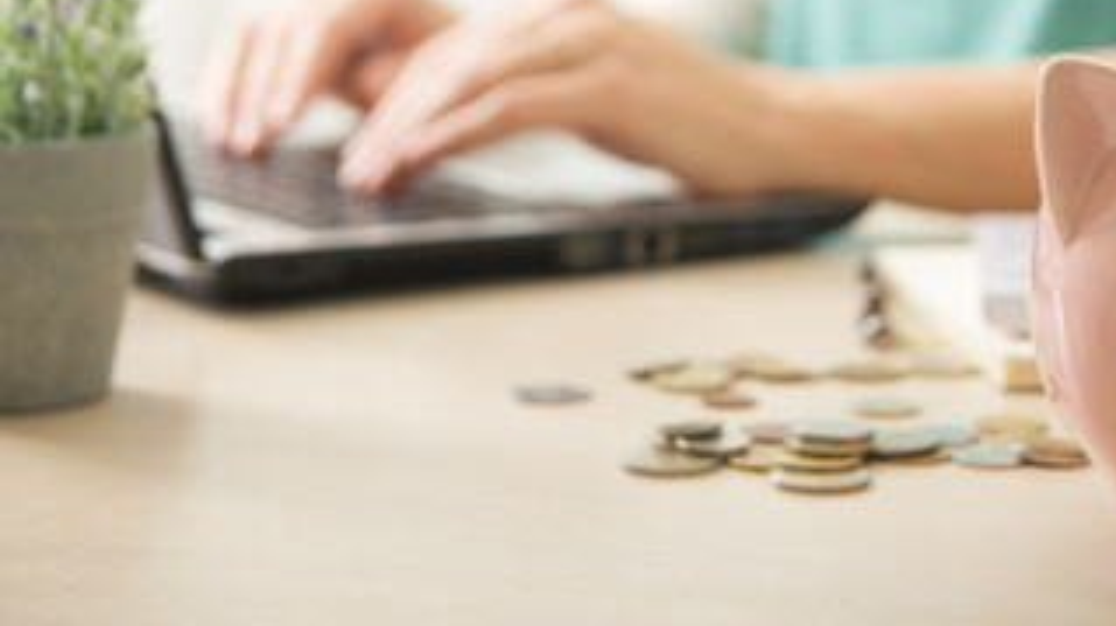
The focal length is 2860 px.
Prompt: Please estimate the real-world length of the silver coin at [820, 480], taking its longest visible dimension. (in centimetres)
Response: around 2.4 cm

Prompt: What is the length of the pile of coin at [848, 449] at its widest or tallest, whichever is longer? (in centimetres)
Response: around 11.6 cm

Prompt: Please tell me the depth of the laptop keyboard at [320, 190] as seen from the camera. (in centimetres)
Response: around 102.4 cm

